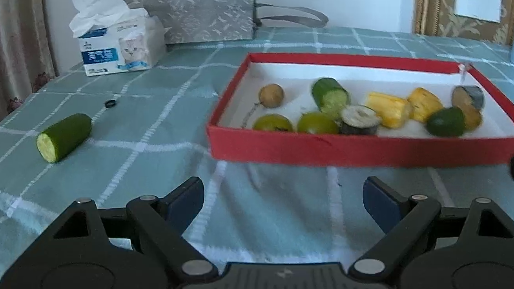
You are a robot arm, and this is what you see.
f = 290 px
the tissue box @ x=133, y=45 observed depth - 16.0 inches.
the yellow chunk @ x=394, y=110 est. width - 1.2 inches.
nearest to cam (the yellow chunk @ x=394, y=110|the red-rimmed white tray) - The red-rimmed white tray.
